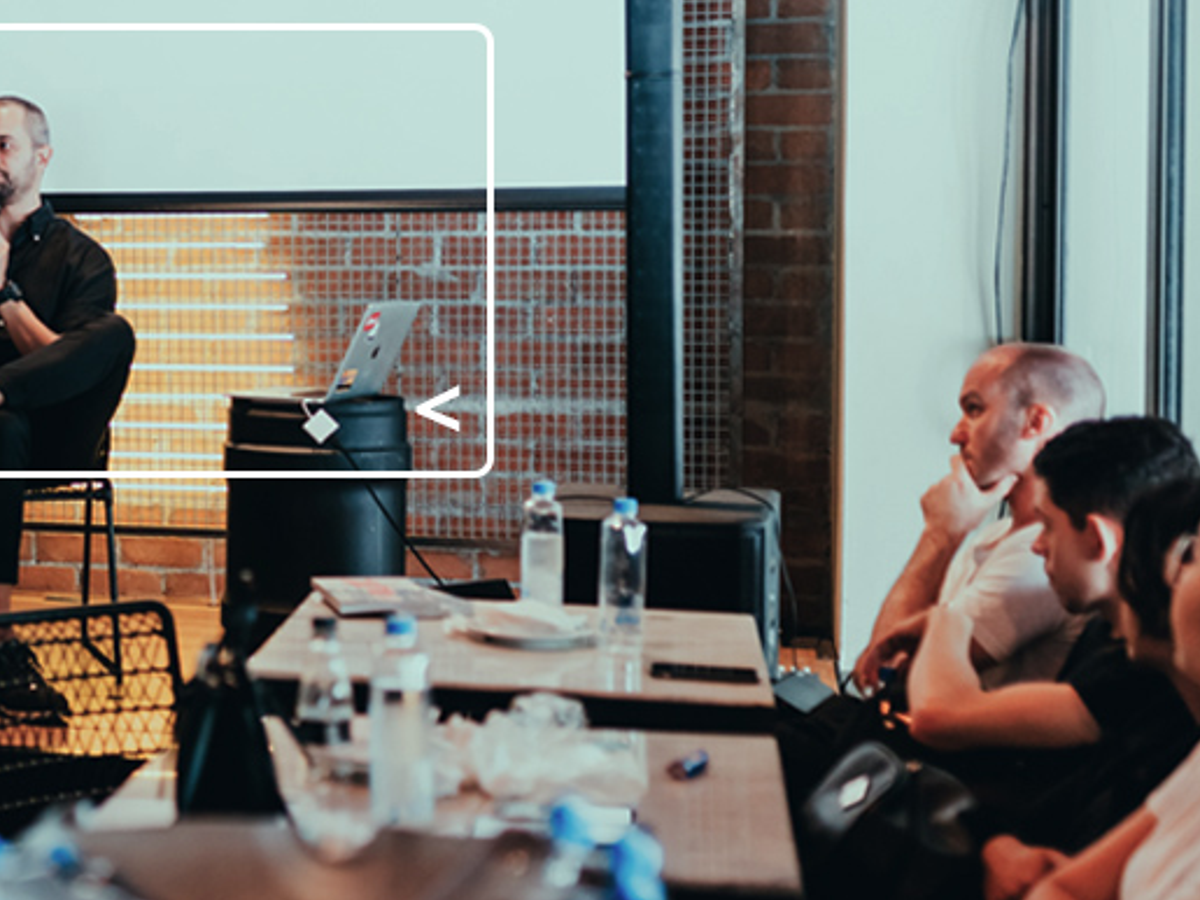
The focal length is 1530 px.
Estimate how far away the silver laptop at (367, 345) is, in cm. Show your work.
Opposite edges: (418, 302), (328, 401)
Actual size ≈ 31.8 cm
Apparent size = √((418 − 328)² + (401 − 302)²) = 134 px
Distance = focal length × actual size / apparent size = 1530 × 31.8 / 134 = 363.1 cm
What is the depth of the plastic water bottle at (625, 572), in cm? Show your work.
Opposite edges: (626, 496), (621, 647)
Actual size ≈ 22.4 cm
Apparent size = √((626 − 621)² + (647 − 496)²) = 151 px
Distance = focal length × actual size / apparent size = 1530 × 22.4 / 151 = 227.0 cm
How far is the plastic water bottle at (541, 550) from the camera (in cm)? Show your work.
Opposite edges: (542, 478), (542, 601)
Actual size ≈ 19.0 cm
Apparent size = 601 − 478 = 123 px
Distance = focal length × actual size / apparent size = 1530 × 19.0 / 123 = 236.3 cm
